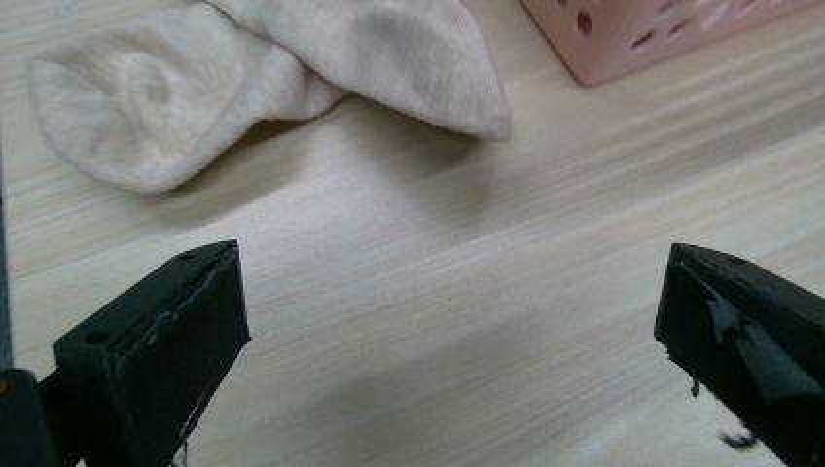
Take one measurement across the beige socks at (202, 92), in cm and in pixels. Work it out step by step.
Physical size ≈ 17.5 cm
Edges: (37, 118), (487, 49)
Size in pixels = √((487 − 37)² + (118 − 49)²) = 455 px
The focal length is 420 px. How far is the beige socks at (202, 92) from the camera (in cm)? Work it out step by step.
Distance from the camera = focal length × physical size / size in pixels = 420 × 17.5 / 455 = 16.2 cm
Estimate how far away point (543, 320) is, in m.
0.135
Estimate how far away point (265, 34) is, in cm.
17.0
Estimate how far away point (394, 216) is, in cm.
14.6
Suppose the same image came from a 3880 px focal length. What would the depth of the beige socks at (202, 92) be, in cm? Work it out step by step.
Distance from the camera = focal length × physical size / size in pixels = 3880 × 17.5 / 455 = 149.2 cm
